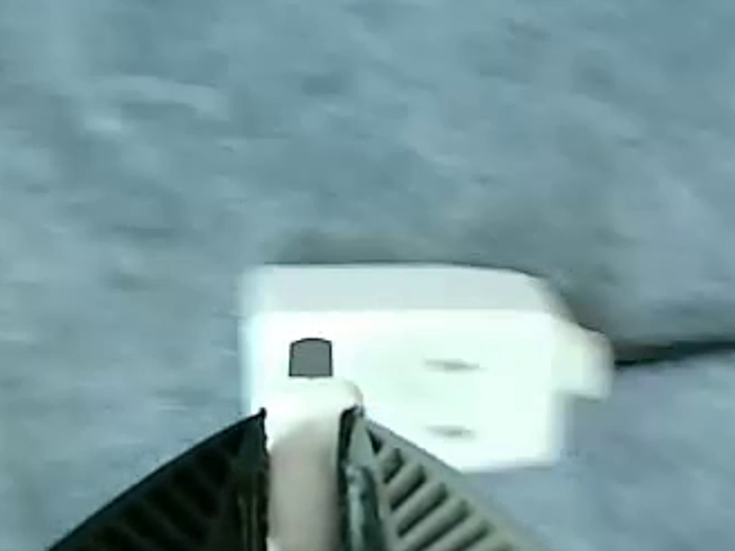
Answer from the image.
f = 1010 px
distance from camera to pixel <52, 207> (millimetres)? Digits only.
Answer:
166
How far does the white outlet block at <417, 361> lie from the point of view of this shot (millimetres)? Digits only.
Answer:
157
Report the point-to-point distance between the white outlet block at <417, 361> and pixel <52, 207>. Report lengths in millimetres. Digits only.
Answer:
65
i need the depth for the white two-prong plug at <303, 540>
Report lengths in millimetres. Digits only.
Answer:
131
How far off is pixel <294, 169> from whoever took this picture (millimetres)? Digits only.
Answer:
164
